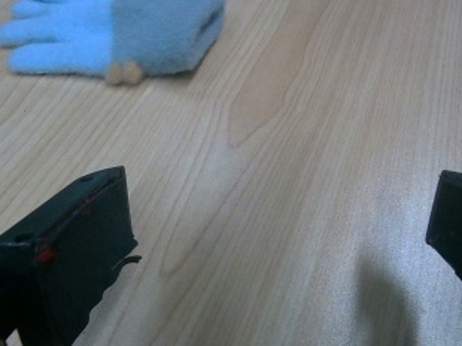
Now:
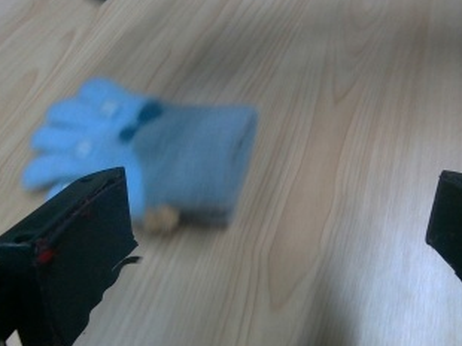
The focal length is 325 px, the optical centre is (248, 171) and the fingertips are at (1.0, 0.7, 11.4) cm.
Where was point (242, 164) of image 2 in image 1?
[213, 30]
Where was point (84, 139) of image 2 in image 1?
[63, 7]
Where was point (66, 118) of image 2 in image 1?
out of view
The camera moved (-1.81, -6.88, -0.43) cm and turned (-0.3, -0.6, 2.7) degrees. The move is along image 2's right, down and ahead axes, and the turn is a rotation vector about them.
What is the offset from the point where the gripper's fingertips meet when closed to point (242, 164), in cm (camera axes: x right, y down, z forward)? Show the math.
In image 1: (213, 30)
Lens distortion: small
Without the rotation = (213, 30) rotated by (0.3, 0.6, -2.7) degrees = (210, 30)
Parallax in y = 30 − 164 = -134 px
Pixels from centre = 30 − 171 = -141 px
Depth = (focal length × move down − pixels from centre × move ahead) ÷ parallax = (325 × (-6.88) − (-141) × (-0.43)) ÷ (-134) = (-2236 − 60.63) ÷ (-134) = -2296.63 ÷ (-134) = 17.1 cm
Right of the camera = (x − centre x) × depth ÷ focal length = (242 − 248) × 17.1 ÷ 325 = -0.3 cm
Down from the camera = (y − centre y) × depth ÷ focal length = (164 − 171) × 17.1 ÷ 325 = -0.4 cm
From the fingertips = (right, down, depth) − fingertips = (-0.3, -0.4, 17.1) − (1.0, 0.7, 11.4) = (-1.3, -1.1, 5.7) cm
If I closed now, would that point be between the fingertips? no
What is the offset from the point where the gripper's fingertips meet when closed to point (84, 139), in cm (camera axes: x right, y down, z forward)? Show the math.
In image 1: (63, 7)
Lens distortion: small
Without the rotation = (63, 7) rotated by (0.3, 0.6, -2.7) degrees = (59, 15)
Parallax in y = 15 − 139 = -124 px
Pixels from centre = 15 − 171 = -156 px
Depth = (focal length × move down − pixels from centre × move ahead) ÷ parallax = (325 × (-6.88) − (-156) × (-0.43)) ÷ (-124) = (-2236 − 67.08) ÷ (-124) = -2303.08 ÷ (-124) = 18.6 cm
Right of the camera = (x − centre x) × depth ÷ focal length = (84 − 248) × 18.6 ÷ 325 = -9.4 cm
Down from the camera = (y − centre y) × depth ÷ focal length = (139 − 171) × 18.6 ÷ 325 = -1.8 cm
From the fingertips = (right, down, depth) − fingertips = (-9.4, -1.8, 18.6) − (1.0, 0.7, 11.4) = (-10.4, -2.5, 7.2) cm
If I closed now, would that point be between the fingertips? no
